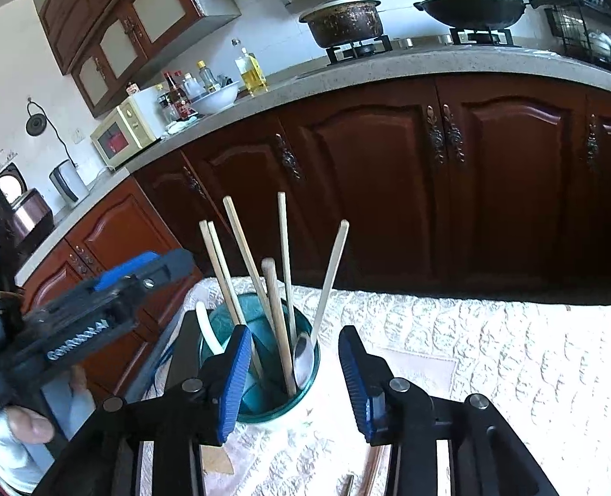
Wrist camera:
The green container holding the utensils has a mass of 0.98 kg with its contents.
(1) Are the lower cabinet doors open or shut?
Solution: The lower cabinet doors are shut.
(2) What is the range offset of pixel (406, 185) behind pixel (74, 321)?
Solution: 0.576 m
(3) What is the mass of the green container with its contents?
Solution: 0.98 kg
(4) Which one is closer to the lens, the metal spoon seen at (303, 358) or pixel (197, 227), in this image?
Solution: The metal spoon seen at (303, 358)
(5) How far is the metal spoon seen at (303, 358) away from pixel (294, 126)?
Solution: 0.609 m
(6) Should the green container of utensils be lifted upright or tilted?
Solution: Upright
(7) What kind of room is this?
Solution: A kitchen
